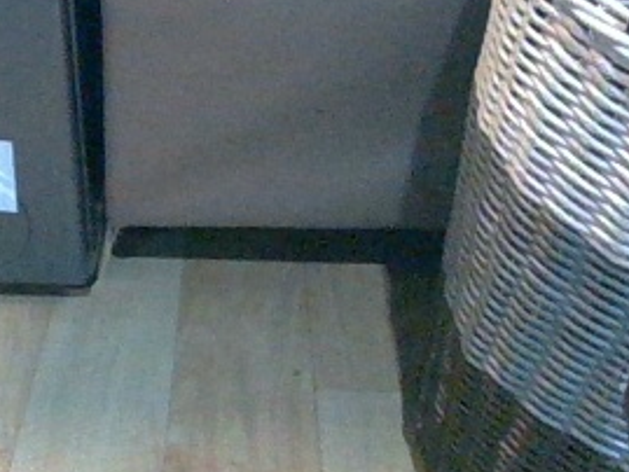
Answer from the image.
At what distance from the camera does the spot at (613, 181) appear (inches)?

about 20.3 in

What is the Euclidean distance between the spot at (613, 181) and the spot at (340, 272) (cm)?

about 50.2 cm

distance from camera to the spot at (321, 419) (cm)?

about 83.5 cm

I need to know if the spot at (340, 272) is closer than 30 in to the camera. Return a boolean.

false

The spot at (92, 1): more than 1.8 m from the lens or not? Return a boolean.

false

